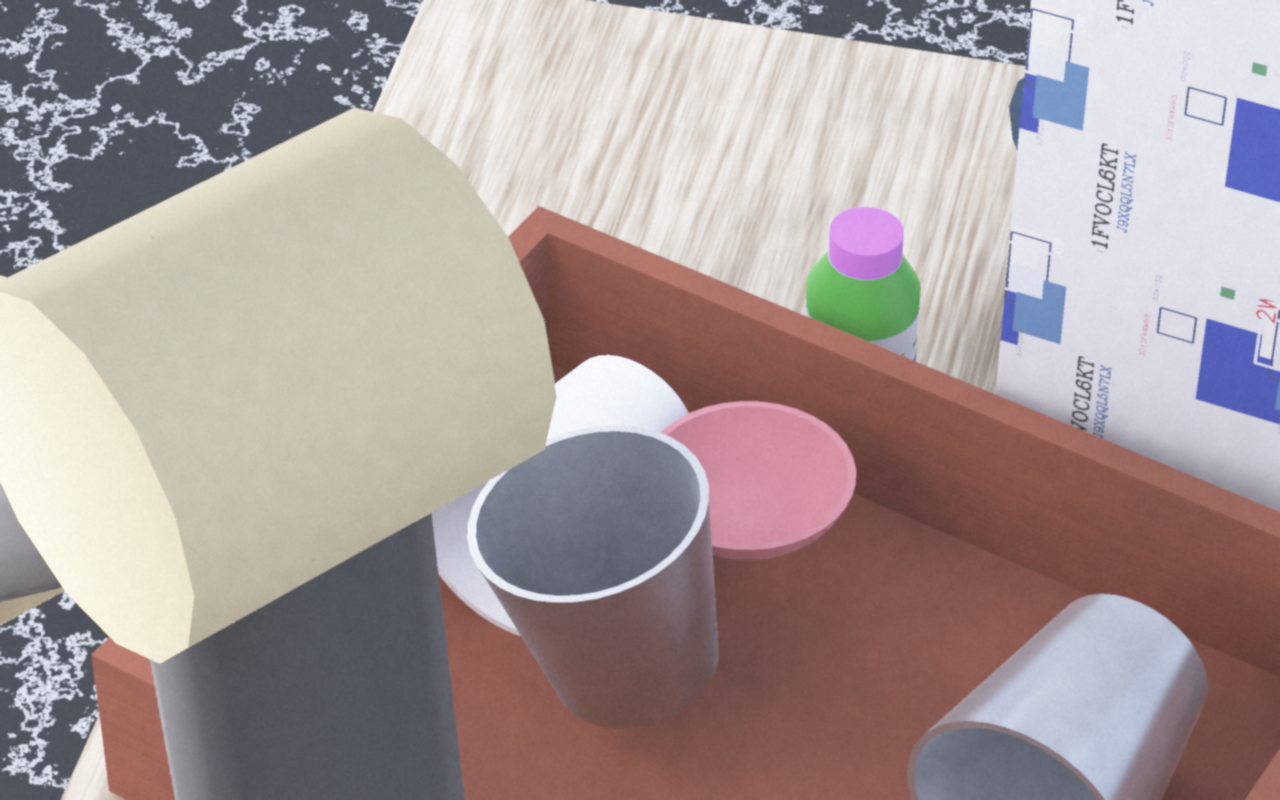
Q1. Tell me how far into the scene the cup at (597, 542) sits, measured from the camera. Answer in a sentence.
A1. The camera is 1.51 m from the cup at (597, 542).

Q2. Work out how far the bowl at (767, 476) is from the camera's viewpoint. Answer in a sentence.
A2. The camera is 1.57 m from the bowl at (767, 476).

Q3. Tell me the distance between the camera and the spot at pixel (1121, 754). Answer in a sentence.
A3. The spot at pixel (1121, 754) sits about 1.43 m away.

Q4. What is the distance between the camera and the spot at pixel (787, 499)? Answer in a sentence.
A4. The camera is 1.56 m from the spot at pixel (787, 499).

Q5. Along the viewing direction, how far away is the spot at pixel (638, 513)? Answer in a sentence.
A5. That's 1.50 m.

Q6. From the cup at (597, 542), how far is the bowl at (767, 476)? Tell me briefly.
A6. Roughly 0.09 m.

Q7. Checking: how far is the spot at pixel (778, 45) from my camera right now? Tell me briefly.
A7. Approximately 1.85 m.

